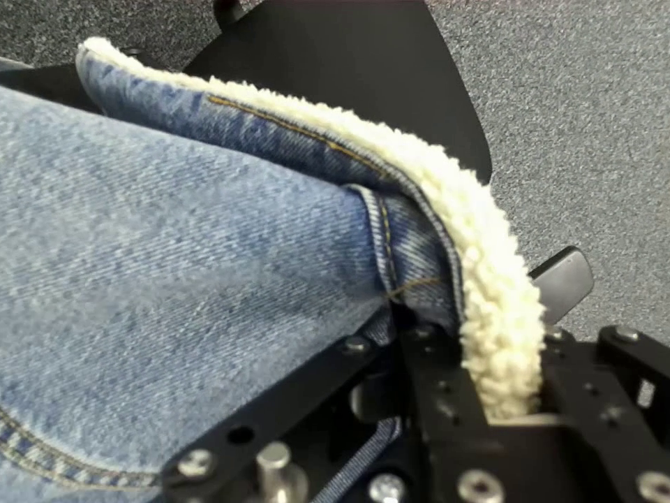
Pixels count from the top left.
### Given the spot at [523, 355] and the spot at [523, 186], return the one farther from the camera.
the spot at [523, 186]

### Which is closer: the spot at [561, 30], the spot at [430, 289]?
the spot at [430, 289]

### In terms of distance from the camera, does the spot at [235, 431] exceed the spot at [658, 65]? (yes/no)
no

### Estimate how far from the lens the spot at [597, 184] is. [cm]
157 centimeters

